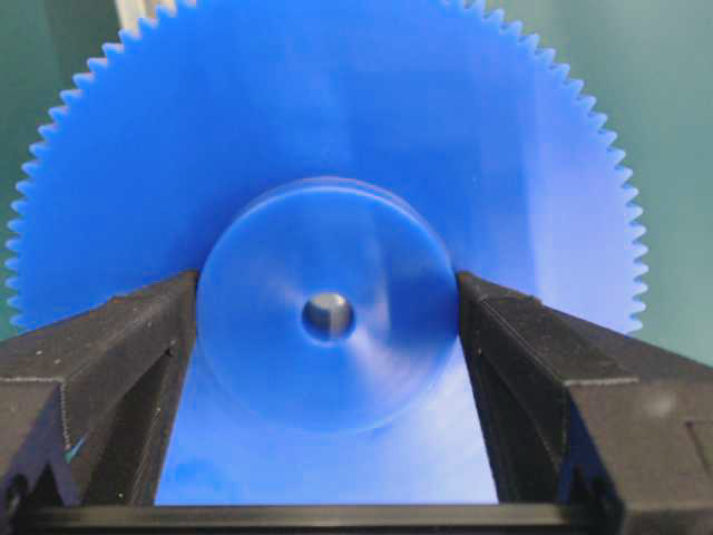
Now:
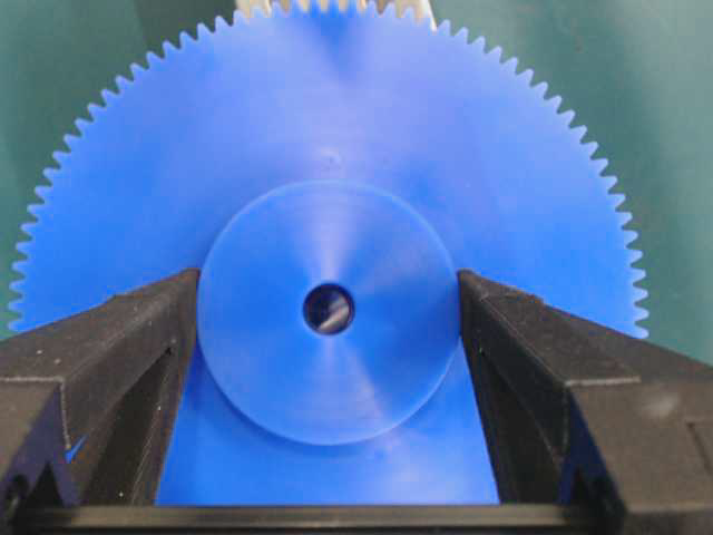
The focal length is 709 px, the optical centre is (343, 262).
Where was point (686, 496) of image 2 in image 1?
on the gripper
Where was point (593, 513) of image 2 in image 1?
on the gripper
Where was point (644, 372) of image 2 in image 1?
on the gripper
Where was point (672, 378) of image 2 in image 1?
on the gripper
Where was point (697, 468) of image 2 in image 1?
on the gripper
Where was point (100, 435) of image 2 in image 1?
on the gripper
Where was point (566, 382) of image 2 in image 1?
on the gripper
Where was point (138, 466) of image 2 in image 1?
on the gripper
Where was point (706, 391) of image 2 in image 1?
on the gripper
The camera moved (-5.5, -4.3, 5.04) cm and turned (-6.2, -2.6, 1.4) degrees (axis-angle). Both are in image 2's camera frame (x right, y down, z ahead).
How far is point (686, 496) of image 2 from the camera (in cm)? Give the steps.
In image 1: it moves with the camera, so can't triangulate
Estimated depth ~ 8.7 cm
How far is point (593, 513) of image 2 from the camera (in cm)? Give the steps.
In image 1: it moves with the camera, so can't triangulate
Estimated depth ~ 8.9 cm
